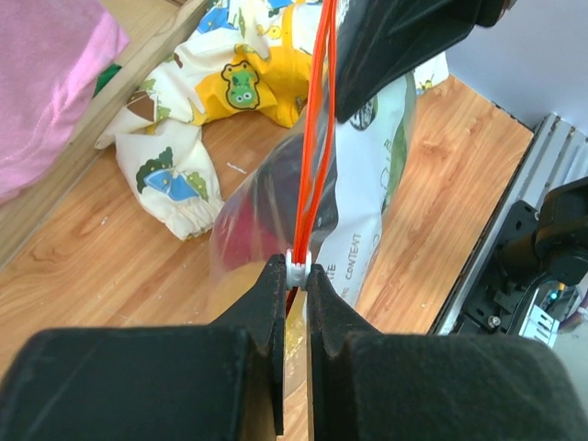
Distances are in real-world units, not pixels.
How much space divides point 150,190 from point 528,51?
59.7 cm

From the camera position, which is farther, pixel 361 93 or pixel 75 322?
pixel 75 322

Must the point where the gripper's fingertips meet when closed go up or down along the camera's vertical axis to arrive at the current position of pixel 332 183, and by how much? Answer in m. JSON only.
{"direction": "up", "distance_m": 0.036}

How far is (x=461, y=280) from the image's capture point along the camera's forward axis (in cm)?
44.2

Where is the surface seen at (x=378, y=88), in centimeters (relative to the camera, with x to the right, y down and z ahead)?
(3.4, -5.8, 15.5)

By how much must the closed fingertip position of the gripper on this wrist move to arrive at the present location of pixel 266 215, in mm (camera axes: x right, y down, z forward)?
(-16, -23, 35)

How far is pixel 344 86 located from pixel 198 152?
299mm

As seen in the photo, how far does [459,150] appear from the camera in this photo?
0.53 metres

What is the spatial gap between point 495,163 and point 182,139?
442 millimetres

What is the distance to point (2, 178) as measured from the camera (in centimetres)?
20.3

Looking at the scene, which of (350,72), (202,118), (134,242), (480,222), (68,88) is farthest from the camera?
(480,222)

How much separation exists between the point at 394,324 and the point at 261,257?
0.27 metres

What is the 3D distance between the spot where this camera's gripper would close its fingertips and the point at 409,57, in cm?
10.5

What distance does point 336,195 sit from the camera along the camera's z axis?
0.16 metres

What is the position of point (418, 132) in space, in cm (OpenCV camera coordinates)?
(17.3, -13.2, 52.1)

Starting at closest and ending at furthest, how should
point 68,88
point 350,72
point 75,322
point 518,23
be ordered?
point 350,72 < point 68,88 < point 75,322 < point 518,23

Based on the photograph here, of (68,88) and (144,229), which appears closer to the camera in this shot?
(68,88)

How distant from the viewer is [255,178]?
0.20m

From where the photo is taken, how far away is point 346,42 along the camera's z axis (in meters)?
0.14

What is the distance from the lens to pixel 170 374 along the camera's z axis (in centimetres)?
3.1

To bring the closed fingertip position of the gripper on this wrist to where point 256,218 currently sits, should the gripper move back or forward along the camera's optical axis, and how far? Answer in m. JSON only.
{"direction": "forward", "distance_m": 0.042}

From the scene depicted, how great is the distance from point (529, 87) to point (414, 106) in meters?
0.54

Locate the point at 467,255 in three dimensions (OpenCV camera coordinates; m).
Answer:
(0.215, 0.041, 0.458)

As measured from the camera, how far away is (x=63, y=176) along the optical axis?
1.188ft

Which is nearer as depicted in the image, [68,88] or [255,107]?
[68,88]

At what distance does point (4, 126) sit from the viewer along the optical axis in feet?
0.59

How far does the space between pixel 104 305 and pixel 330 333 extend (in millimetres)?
341
